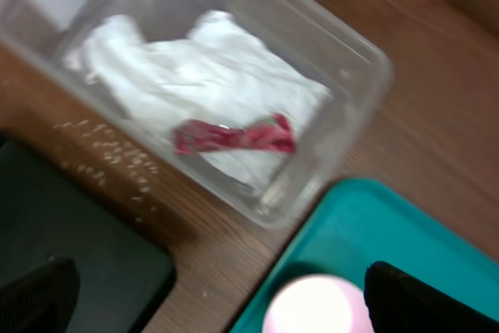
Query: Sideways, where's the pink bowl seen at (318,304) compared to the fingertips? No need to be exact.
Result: Right: 0.11 meters
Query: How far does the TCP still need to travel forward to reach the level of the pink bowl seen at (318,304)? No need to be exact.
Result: 0.16 meters
